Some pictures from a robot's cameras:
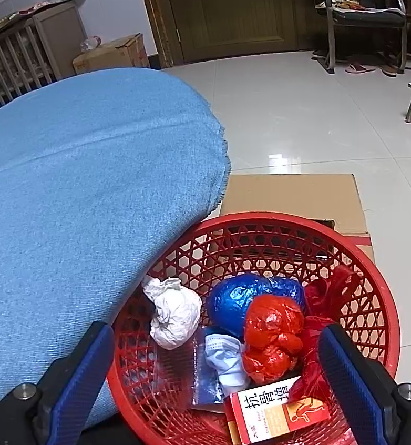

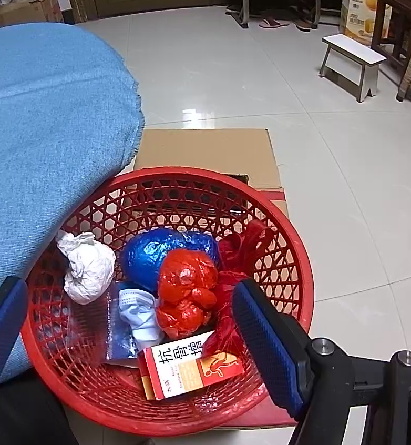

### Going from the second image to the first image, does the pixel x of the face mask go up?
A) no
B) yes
B)

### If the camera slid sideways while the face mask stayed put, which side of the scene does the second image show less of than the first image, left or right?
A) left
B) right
A)

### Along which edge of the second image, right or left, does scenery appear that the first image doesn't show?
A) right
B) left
A)

